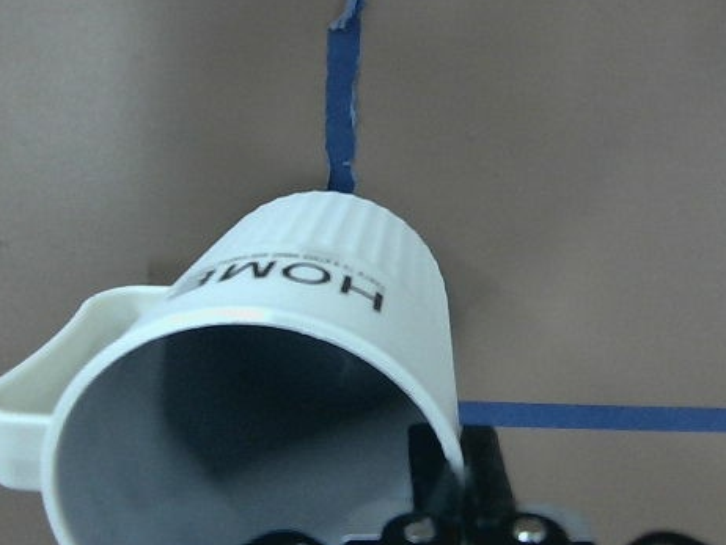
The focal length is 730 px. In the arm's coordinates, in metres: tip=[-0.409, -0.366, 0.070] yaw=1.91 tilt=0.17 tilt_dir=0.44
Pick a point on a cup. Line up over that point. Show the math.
Cup: at (220, 409)
Going straight down, the gripper lands at: (429, 321)
Error right in the image: about -0.064 m
Error up in the image: about -0.017 m
Image right, in the arm's axes = (cos(yaw), sin(yaw)) = (cos(1.91), sin(1.91)) = (-0.333, 0.943)
Image up, in the arm's axes = (-sin(yaw), cos(yaw)) = (-0.943, -0.333)
Move = error right * image right + error up * image up = -0.064 * (-0.333, 0.943) + (-0.017) * (-0.943, -0.333) = (0.037, -0.055) m
New position = tip + move = (-0.409, -0.366) + (0.037, -0.055) = (-0.372, -0.421) m
Length of the move = sqrt(0.037^2 + (-0.055)^2) = 0.066 m
Already lined up (within 0.02 m)? 0.066 >= 0.02, so no
